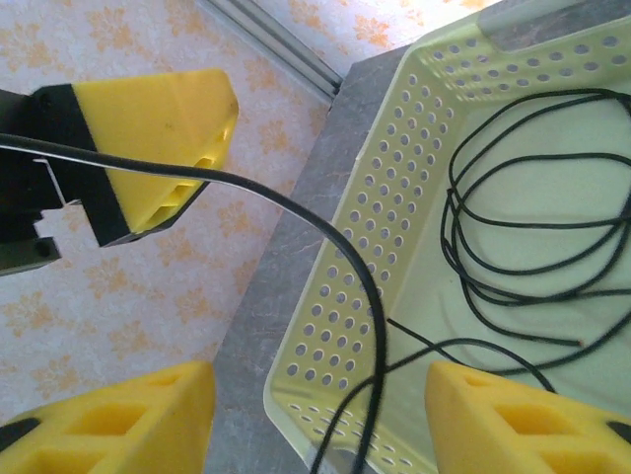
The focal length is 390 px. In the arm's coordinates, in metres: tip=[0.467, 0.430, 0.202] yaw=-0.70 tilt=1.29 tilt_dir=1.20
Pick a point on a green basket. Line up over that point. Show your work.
Green basket: at (455, 78)
Going straight down, the gripper lands at: (592, 461)
Offset right in the picture ≈ 0.024 m, after correcting for the viewing angle (in raw pixels, the point is left of the landing spot)
Offset up in the picture ≈ 0.256 m
Picture right, in the arm's axes = (cos(yaw), sin(yaw)) = (cos(-0.70), sin(-0.70)) = (0.765, -0.644)
Picture up, in the arm's axes = (-sin(yaw), cos(yaw)) = (0.644, 0.765)
Move = offset right · picture right + offset up · picture up = 0.024 · (0.765, -0.644) + 0.256 · (0.644, 0.765) = (0.183, 0.180) m
Goal = tip + move = (0.467, 0.430) + (0.183, 0.180) = (0.650, 0.610) m
Distance to move = √(0.183² + 0.180²) = 0.257 m
Already lined up (within 0.02 m)? 0.257 ≥ 0.02, so no
